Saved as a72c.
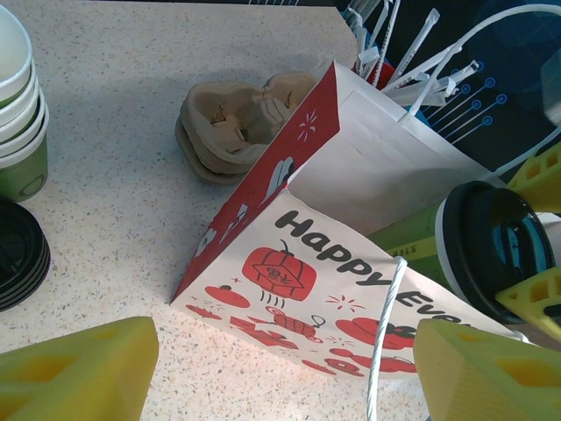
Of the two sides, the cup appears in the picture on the left.
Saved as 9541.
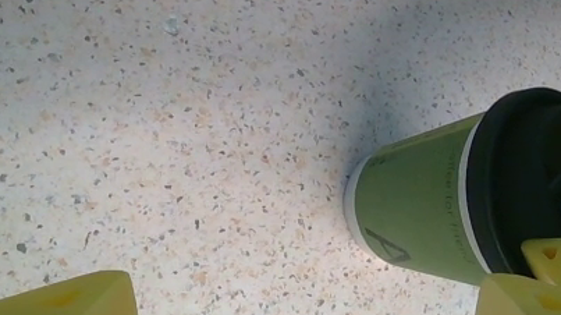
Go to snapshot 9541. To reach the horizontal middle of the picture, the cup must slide left.
